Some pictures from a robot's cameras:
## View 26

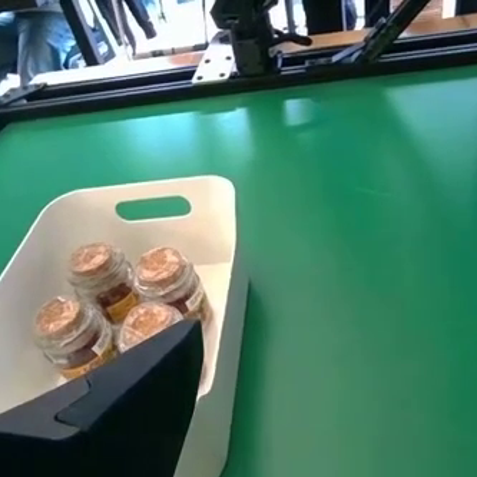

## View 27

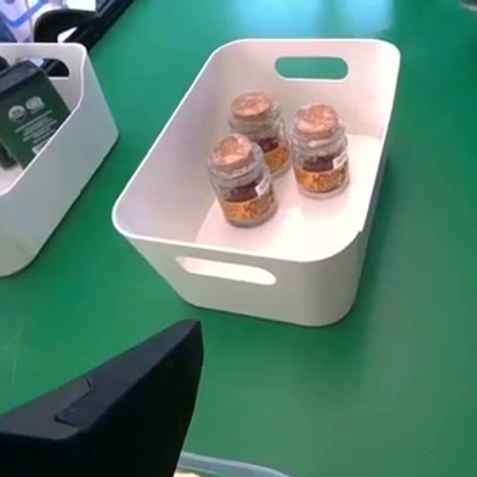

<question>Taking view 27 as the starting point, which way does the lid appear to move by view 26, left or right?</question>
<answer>left</answer>
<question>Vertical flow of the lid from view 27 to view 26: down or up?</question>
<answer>down</answer>
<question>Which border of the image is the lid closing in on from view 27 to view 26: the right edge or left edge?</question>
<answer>left edge</answer>
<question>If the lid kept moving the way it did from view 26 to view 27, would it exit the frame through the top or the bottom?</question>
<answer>the top</answer>
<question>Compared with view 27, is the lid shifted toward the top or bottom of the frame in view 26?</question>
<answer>bottom</answer>
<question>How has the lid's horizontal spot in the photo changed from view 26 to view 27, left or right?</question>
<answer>right</answer>
